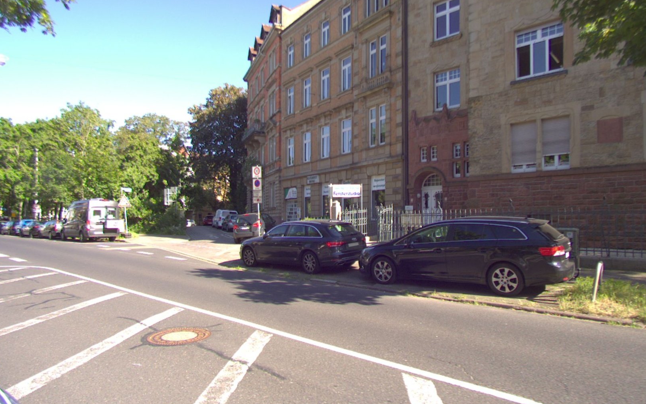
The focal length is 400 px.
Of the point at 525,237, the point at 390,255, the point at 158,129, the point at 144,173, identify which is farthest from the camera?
the point at 158,129

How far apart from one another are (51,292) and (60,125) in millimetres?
47414

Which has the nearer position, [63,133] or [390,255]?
[390,255]

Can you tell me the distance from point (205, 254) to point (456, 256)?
37.1 feet

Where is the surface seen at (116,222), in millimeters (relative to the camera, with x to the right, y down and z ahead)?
(-13225, 1295, 25786)

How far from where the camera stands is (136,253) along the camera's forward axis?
17187 mm

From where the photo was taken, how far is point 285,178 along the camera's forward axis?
3154 centimetres

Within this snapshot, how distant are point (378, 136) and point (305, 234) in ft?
42.4

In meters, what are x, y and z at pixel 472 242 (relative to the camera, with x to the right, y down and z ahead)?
(3.02, 0.80, 8.01)

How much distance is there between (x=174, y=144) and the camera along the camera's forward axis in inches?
2231

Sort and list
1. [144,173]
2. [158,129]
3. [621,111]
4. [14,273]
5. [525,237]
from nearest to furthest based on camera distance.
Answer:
[525,237] → [14,273] → [621,111] → [144,173] → [158,129]

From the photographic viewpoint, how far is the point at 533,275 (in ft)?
24.5

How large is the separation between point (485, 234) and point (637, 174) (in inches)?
339

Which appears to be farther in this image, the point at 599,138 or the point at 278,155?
the point at 278,155

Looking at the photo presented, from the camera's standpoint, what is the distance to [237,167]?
165 ft

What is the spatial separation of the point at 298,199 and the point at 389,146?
12873mm

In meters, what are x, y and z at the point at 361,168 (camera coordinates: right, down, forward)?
(2.33, -1.93, 23.73)

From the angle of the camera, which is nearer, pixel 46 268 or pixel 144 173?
pixel 46 268

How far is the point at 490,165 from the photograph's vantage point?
16123mm

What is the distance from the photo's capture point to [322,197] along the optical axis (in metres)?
27.7

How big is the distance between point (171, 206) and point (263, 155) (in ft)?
31.2

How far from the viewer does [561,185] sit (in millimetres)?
14389

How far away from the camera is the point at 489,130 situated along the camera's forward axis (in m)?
16.2
